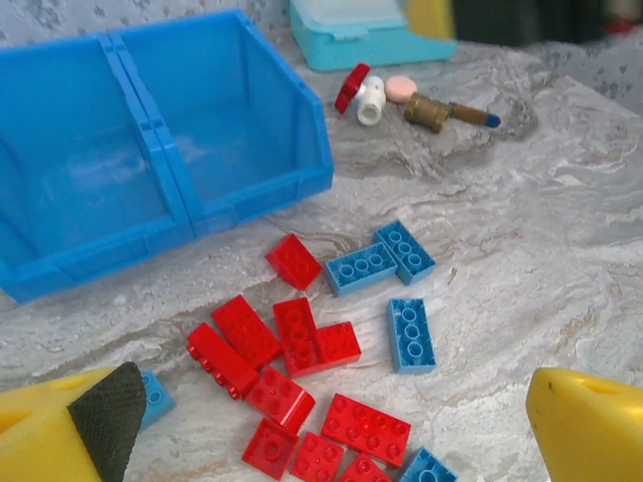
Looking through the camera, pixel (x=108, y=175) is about 44 cm away.
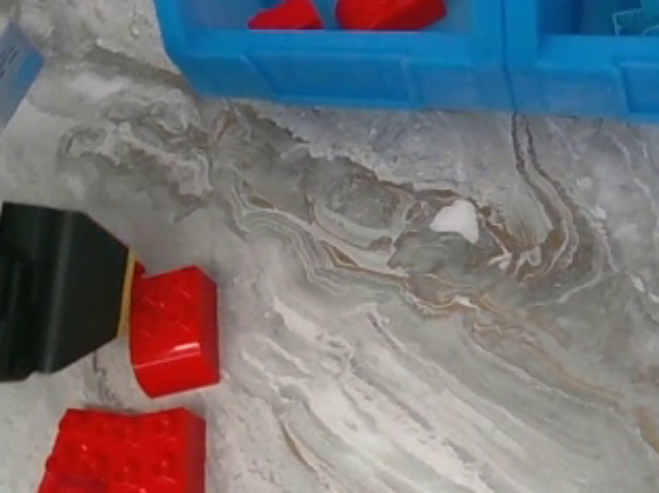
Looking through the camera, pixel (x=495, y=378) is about 31 cm away.
